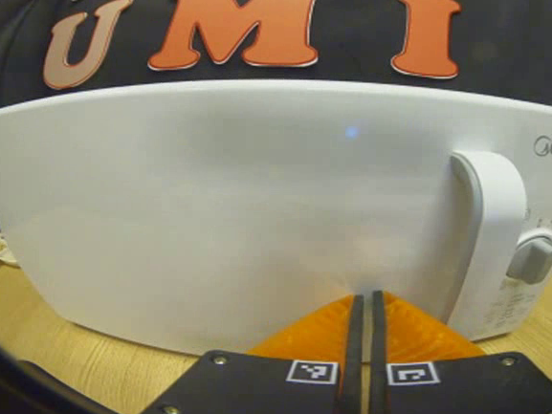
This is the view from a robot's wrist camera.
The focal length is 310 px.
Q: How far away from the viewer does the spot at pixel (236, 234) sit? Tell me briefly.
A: 15.0 cm from the camera.
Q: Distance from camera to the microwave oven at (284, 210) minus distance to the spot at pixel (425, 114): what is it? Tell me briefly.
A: 2.6 cm behind.
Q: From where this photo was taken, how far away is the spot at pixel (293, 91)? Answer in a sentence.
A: Its depth is about 11.8 cm.
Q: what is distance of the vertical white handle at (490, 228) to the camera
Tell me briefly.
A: Looks like 10.8 cm.
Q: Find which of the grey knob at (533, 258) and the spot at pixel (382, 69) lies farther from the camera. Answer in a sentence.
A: It would be the spot at pixel (382, 69).
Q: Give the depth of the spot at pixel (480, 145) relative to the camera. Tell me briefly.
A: Estimated at 11.8 cm.
